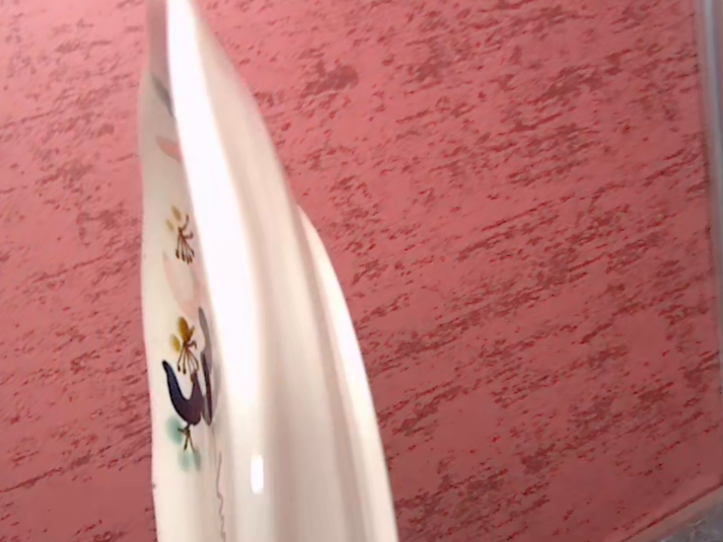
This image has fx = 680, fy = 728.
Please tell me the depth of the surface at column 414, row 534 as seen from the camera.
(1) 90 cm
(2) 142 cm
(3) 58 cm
(3) 58 cm
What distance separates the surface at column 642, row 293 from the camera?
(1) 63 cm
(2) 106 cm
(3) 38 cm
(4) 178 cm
(1) 63 cm
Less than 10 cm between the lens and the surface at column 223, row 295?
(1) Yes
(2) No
(1) Yes
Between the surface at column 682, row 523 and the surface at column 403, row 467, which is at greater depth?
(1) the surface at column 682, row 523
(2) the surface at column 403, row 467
(1) the surface at column 682, row 523
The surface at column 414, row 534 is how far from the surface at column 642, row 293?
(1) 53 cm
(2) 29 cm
(2) 29 cm
